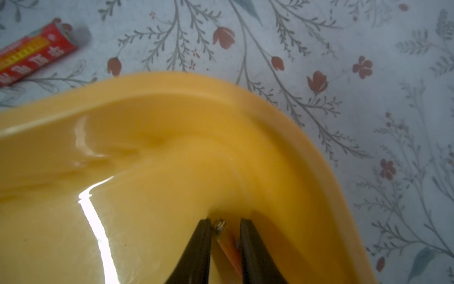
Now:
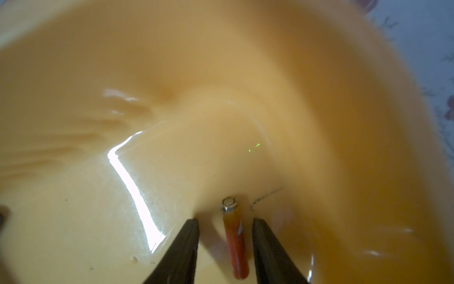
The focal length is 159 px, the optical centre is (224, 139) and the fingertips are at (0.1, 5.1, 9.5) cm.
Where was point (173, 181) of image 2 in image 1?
[151, 223]
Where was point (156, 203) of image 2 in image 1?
[130, 245]
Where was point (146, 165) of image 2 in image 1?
[124, 205]
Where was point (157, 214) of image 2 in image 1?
[128, 258]
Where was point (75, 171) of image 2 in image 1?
[44, 208]
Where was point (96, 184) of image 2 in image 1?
[65, 222]
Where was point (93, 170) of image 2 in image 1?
[64, 208]
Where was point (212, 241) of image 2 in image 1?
out of view
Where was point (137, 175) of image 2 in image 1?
[113, 214]
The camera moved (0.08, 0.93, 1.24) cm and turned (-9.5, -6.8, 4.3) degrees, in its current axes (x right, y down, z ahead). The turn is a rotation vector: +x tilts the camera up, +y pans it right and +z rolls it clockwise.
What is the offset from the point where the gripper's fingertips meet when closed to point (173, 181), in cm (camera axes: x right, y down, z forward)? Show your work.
Match in image 1: (151, 223)
Lens distortion: small, but non-square pixels can throw off triangulation
Depth ≈ 9.4 cm
Right of the camera = (x - centre x) · depth / focal length = (173 - 224) · 9.4 / 159 = -3.0 cm
Down from the camera = (y - centre y) · depth / focal length = (181 - 139) · 9.4 / 159 = 2.5 cm
From the fingertips = (right, down, depth) - fingertips = (-3.0, 2.5, 9.4) - (0.1, 5.1, 9.5) = (-3.1, -2.6, -0.1) cm
Between the fingers? no
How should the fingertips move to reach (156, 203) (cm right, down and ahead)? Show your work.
Match in image 1: (130, 245)
Lens distortion: small, but non-square pixels can throw off triangulation
Depth ≈ 9.6 cm
Right of the camera ≈ -4.1 cm
Down from the camera ≈ 3.6 cm
From the fingertips = (right, down, depth) - fingertips = (-4.1, 3.6, 9.6) - (0.1, 5.1, 9.5) = (-4.2, -1.5, 0.1) cm
Between the fingers? maybe
